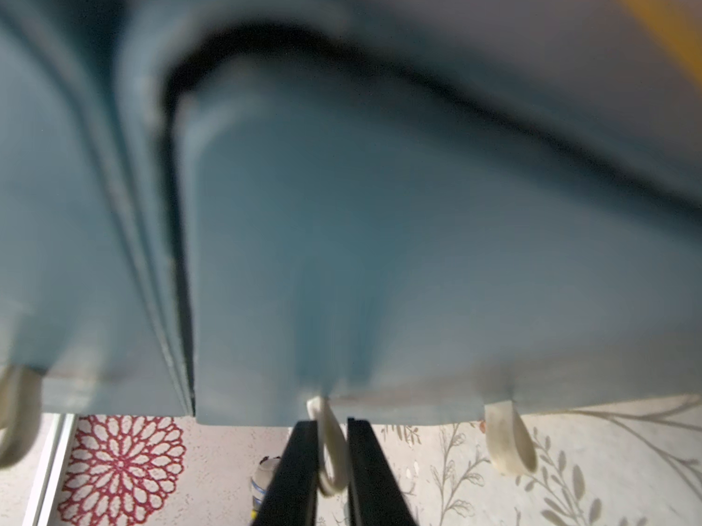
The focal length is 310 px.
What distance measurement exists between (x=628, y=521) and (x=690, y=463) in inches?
1.16

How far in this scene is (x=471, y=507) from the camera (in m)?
0.179

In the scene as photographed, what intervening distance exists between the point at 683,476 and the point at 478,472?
9.1 centimetres

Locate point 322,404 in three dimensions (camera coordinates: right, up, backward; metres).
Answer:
(-0.009, -0.040, -0.095)

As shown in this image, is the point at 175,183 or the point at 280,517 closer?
the point at 175,183

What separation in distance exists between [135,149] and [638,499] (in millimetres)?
174

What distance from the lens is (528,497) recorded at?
151 millimetres

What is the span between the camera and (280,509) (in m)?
0.061

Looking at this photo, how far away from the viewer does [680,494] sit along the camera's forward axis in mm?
108

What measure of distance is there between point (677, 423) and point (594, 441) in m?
0.029

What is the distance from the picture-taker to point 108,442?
53.3cm

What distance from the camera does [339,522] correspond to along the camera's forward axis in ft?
1.038

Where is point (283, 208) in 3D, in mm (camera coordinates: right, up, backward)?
(-8, 6, -36)

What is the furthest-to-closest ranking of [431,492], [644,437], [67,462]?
[67,462], [431,492], [644,437]

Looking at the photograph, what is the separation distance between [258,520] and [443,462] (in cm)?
17.9

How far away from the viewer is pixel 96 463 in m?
0.523

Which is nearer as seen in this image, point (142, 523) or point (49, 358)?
point (49, 358)

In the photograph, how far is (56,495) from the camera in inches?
19.16

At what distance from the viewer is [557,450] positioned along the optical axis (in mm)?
143

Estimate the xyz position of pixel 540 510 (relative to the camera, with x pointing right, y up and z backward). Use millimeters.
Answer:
(84, -103, -146)

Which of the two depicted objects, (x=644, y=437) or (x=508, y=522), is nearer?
(x=644, y=437)

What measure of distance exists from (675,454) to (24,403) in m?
0.189

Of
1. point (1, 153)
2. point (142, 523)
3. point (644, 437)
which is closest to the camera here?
point (1, 153)
